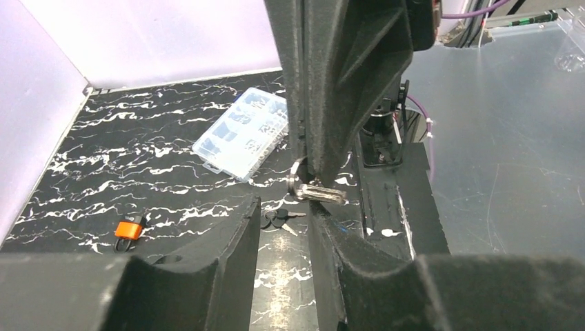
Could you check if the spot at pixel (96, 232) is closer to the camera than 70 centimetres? yes
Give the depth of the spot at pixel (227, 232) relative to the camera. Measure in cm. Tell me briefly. Looks like 9.7 centimetres.
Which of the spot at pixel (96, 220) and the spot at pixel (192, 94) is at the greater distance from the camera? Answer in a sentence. That would be the spot at pixel (192, 94).
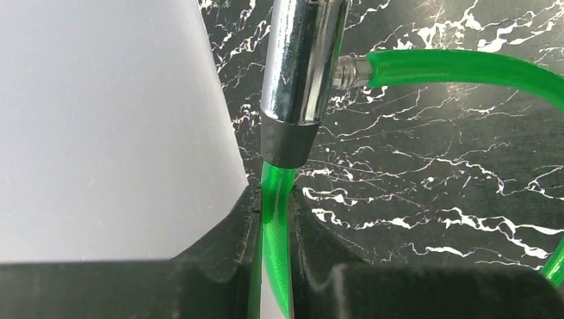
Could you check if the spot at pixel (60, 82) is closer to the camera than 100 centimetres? yes
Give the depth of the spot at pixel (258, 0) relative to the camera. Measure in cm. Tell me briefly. Looks like 62.2 centimetres.
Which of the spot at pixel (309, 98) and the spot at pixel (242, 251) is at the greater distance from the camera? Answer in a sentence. That would be the spot at pixel (309, 98).
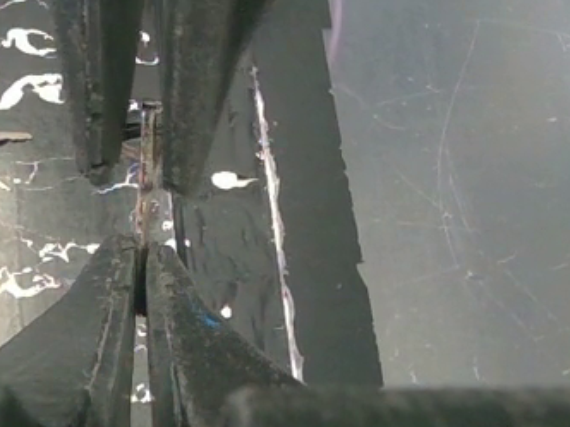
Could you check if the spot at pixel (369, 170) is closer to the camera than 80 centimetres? yes
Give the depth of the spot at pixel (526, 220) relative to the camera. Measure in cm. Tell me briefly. Looks like 55.1 centimetres.
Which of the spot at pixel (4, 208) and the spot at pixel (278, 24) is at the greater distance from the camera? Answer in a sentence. That would be the spot at pixel (278, 24).
